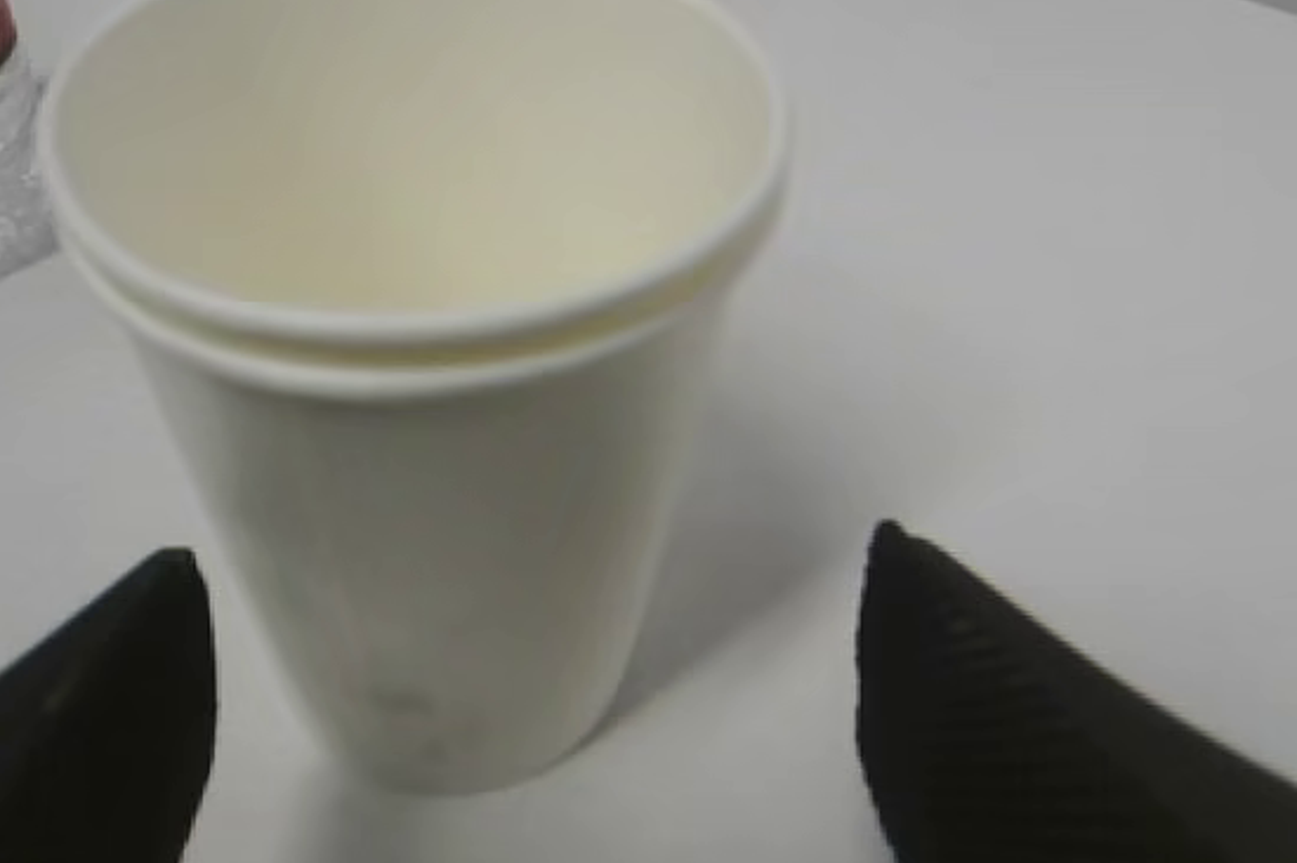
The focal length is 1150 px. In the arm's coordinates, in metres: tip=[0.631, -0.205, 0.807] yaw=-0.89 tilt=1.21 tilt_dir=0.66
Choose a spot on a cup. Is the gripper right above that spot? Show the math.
Cup: at (361, 189)
Where the gripper would land: (506, 813)
Offset right in the image ≈ -0.023 m
Offset up in the image ≈ 0.054 m
Image right, in the arm's axes = (cos(yaw), sin(yaw)) = (cos(-0.89), sin(-0.89)) = (0.629, -0.777)
Image up, in the arm's axes = (-sin(yaw), cos(yaw)) = (0.777, 0.629)
Move = offset right × image right + offset up × image up = -0.023 × (0.629, -0.777) + 0.054 × (0.777, 0.629) = (0.027, 0.052) m
Target = tip + move = (0.631, -0.205) + (0.027, 0.052) = (0.658, -0.153) m
Length of the move = √(0.027² + 0.052²) = 0.059 m
Lined up (within 0.02 m)? 0.059 ≥ 0.02, so no
